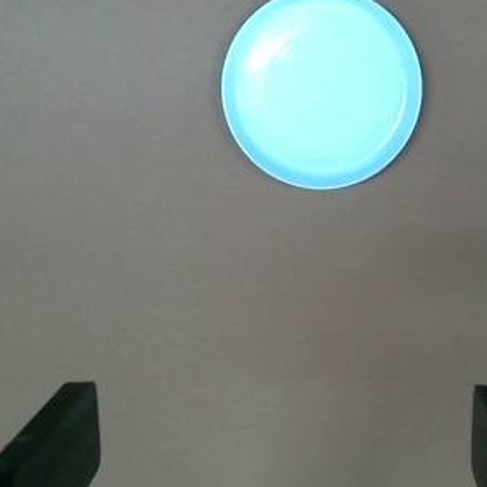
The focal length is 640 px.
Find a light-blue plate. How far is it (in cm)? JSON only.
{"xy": [322, 76], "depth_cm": 59.6}
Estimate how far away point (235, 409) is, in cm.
65.8
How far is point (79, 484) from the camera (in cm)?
14.1
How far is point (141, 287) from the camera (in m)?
0.644
